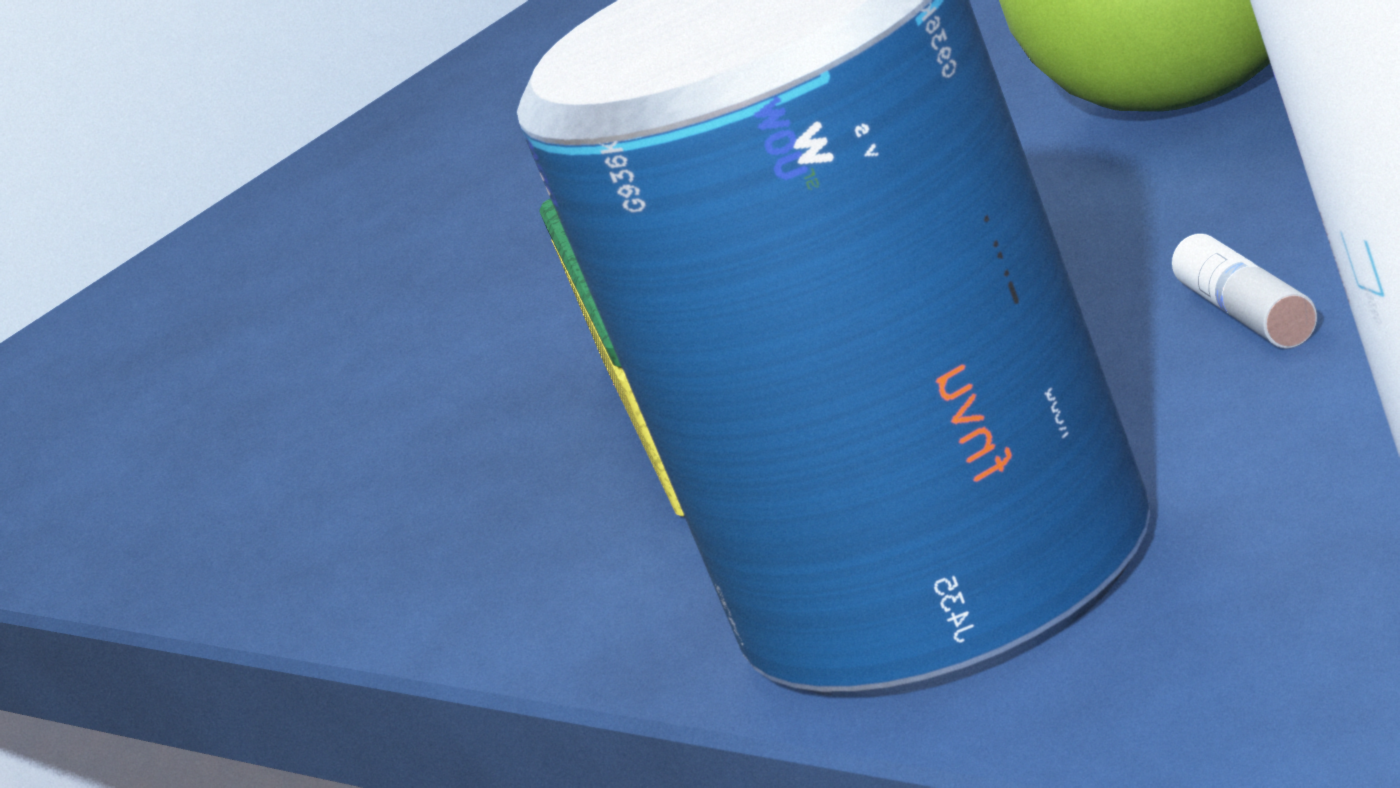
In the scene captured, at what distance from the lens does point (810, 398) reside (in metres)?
0.524

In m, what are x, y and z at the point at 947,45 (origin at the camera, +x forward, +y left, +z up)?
(0.520, -0.038, 0.054)

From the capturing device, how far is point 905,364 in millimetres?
522

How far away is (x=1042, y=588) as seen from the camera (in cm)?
54.1

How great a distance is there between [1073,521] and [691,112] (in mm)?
95

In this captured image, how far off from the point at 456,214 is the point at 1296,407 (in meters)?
0.326

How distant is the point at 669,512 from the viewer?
0.649m

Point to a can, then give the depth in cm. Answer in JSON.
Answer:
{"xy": [842, 328], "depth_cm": 51.9}

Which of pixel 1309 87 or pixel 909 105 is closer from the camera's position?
pixel 1309 87

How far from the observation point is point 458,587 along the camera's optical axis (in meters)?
0.654

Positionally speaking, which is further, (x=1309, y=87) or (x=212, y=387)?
(x=212, y=387)

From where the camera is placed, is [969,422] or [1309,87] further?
[969,422]

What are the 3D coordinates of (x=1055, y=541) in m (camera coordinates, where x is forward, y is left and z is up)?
(0.540, -0.057, -0.024)

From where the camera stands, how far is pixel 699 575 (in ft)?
2.030

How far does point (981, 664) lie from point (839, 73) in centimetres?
10.2

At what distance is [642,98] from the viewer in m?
0.511

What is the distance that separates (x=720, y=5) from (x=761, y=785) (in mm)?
128

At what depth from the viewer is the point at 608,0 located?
3.269ft
